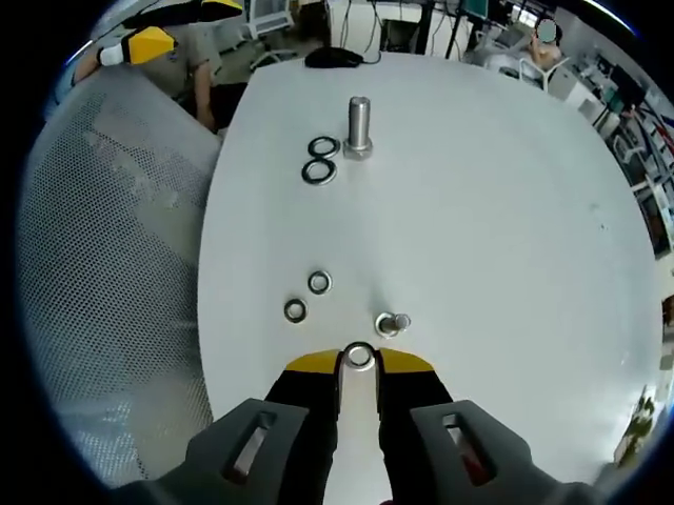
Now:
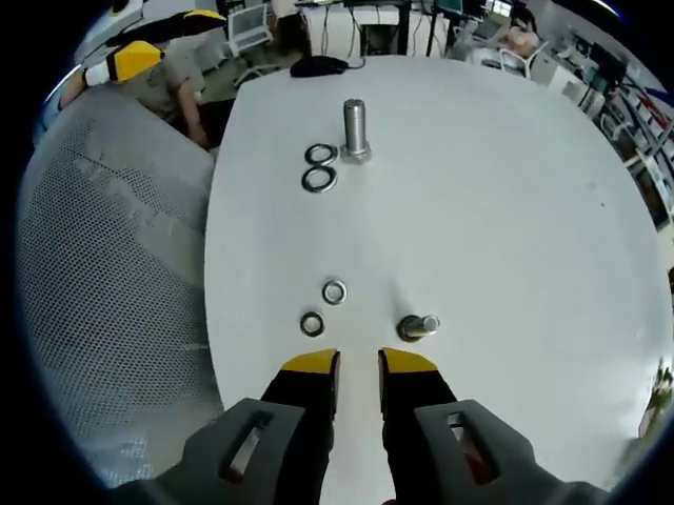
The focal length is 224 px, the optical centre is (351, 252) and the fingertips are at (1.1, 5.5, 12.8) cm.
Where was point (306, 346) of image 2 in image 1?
[290, 332]
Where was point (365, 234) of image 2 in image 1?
[356, 229]
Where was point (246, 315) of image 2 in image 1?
[235, 296]
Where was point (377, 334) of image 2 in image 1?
[356, 325]
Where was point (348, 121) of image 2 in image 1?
[352, 117]
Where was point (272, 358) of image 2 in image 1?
[255, 340]
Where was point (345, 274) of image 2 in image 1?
[332, 265]
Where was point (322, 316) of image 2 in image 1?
[305, 304]
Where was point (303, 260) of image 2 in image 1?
[294, 249]
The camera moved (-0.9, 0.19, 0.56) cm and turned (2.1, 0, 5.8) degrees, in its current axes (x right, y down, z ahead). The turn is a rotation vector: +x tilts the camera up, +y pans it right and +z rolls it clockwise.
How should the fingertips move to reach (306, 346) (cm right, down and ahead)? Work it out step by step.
In image 1: (290, 332)
Lens distortion: too large to triangulate
Depth by eye ≈ 15.4 cm
Right of the camera ≈ -3.3 cm
Down from the camera ≈ 7.0 cm
From the fingertips = (right, down, depth) − fingertips = (-3.3, 7.0, 15.4) − (1.1, 5.5, 12.8) = (-4.4, 1.5, 2.6) cm
Is that point where the fingertips would close? no
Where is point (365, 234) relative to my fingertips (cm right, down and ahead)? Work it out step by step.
In image 1: (356, 229)
Lens distortion: too large to triangulate
Depth by eye ≈ 18.7 cm
Right of the camera = (x − centre x) × depth / focal length = (365 − 351) × 18.7 / 224 = 1.2 cm
Down from the camera = (y − centre y) × depth / focal length = (234 − 252) × 18.7 / 224 = -1.5 cm
From the fingertips = (right, down, depth) − fingertips = (1.2, -1.5, 18.7) − (1.1, 5.5, 12.8) = (0.1, -7.0, 5.9) cm
Is that point where the fingertips would close? no
